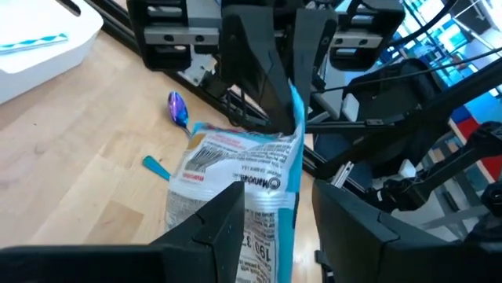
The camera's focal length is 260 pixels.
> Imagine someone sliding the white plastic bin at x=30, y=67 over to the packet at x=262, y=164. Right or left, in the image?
right
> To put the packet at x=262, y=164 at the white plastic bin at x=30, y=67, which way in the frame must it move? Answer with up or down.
up
